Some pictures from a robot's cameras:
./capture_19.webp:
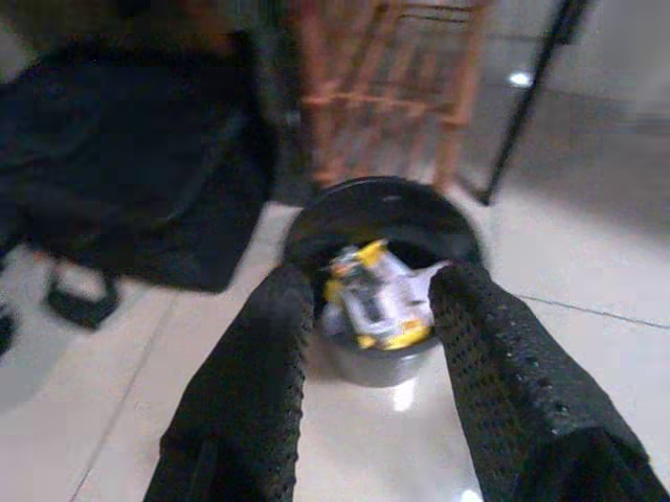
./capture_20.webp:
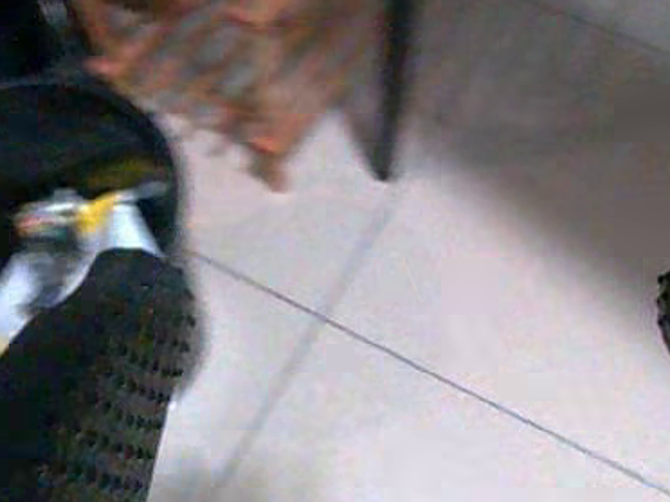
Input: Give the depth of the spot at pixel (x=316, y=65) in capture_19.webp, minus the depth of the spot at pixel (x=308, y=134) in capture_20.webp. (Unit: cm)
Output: -27.3 cm
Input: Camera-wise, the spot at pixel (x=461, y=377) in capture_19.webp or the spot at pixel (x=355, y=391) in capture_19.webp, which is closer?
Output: The spot at pixel (x=461, y=377) in capture_19.webp
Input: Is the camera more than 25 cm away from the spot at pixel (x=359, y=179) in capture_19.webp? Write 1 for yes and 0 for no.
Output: 1
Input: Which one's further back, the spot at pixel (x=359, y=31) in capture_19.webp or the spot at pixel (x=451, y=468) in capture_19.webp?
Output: The spot at pixel (x=359, y=31) in capture_19.webp
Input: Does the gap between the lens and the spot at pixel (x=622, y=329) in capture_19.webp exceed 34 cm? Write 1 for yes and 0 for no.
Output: 1
